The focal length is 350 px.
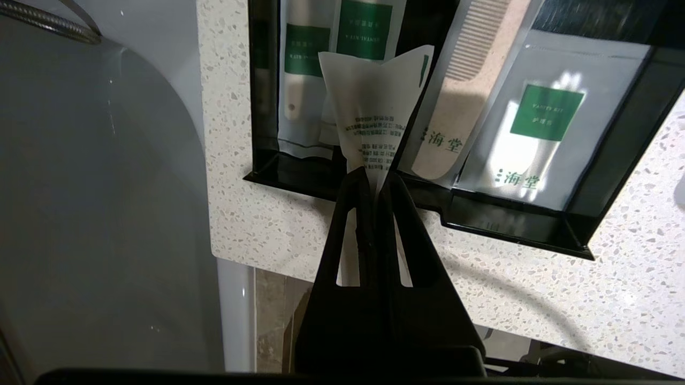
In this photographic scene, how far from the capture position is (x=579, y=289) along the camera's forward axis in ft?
0.830

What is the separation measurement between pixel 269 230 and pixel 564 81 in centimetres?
22.9

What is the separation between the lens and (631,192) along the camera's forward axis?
21.7 centimetres

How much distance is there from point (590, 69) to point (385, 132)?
0.423 ft

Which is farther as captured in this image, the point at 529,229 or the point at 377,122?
the point at 529,229

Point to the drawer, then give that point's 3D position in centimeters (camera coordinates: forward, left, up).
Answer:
(513, 225), at (20.6, -10.1, -1.7)

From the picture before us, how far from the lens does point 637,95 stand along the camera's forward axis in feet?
0.572

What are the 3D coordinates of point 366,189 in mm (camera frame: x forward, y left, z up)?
(124, -8, 3)

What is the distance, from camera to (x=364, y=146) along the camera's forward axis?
5.14 inches

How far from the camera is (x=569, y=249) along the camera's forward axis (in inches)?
7.52

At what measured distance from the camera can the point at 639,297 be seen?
9.61 inches

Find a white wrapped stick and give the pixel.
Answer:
(369, 106)

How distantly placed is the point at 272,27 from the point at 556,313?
28.7cm

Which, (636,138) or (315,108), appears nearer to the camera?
(636,138)

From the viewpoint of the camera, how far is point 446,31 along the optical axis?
188mm

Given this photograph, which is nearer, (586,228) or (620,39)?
(620,39)

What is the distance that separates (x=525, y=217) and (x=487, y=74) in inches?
3.55

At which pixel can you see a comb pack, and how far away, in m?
(460, 97), 0.202 m

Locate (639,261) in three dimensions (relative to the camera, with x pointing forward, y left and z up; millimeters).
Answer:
(234, -201, -44)

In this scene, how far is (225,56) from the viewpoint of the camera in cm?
23.7
